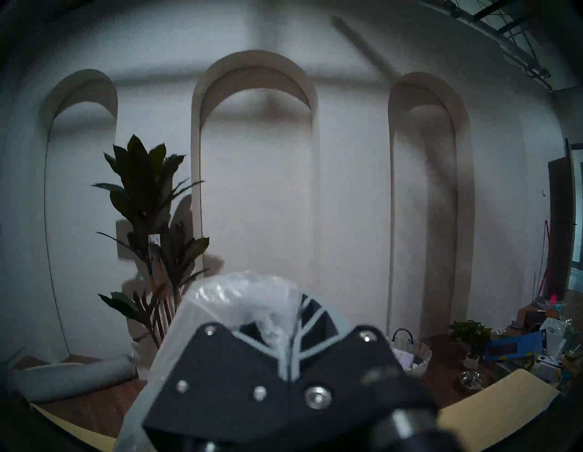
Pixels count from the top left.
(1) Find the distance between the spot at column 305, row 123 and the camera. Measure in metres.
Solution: 1.548 metres.
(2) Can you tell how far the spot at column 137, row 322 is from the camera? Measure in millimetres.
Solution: 1318 millimetres.
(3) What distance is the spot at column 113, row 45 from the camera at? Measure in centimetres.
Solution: 115.0 centimetres.
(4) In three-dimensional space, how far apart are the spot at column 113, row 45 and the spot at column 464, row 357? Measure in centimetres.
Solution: 344.8 centimetres.
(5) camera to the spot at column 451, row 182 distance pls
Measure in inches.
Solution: 68.1 inches.
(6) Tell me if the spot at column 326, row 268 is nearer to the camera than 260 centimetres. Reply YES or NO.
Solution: YES.
